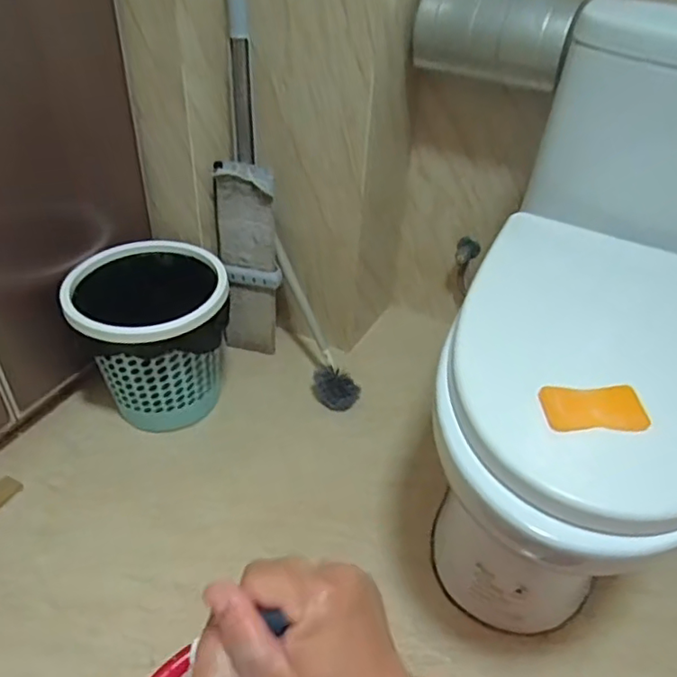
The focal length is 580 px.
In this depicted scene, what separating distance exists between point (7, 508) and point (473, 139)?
3.419 ft

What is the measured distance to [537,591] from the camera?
794 mm

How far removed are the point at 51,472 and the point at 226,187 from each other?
0.584 metres

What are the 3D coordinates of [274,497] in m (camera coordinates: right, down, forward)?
(-0.111, 0.274, 1.009)

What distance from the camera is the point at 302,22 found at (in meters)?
0.933

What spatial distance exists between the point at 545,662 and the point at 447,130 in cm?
91.6

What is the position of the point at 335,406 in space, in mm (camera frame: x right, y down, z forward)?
(-6, 129, 1108)

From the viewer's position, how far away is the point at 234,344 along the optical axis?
1.231 metres

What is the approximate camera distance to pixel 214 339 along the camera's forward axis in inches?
39.50

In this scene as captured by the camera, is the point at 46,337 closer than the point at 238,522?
No

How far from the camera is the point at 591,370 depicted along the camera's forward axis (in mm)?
899

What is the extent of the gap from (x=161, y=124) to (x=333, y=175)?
12.22 inches

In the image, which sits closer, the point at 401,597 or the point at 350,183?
the point at 401,597

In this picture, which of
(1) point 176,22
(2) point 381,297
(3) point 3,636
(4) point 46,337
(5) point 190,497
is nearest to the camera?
(3) point 3,636

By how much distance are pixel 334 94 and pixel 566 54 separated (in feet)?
1.183

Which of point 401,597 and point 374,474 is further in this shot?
point 374,474

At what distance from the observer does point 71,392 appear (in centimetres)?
112.0

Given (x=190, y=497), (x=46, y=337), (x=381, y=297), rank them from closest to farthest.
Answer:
(x=190, y=497)
(x=46, y=337)
(x=381, y=297)

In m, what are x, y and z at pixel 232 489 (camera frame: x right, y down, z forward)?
(-0.184, 0.263, 1.017)

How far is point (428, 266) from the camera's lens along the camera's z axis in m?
1.303

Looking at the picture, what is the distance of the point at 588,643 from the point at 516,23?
3.026ft

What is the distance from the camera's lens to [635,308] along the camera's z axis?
2.765 feet

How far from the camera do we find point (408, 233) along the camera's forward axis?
4.192 feet
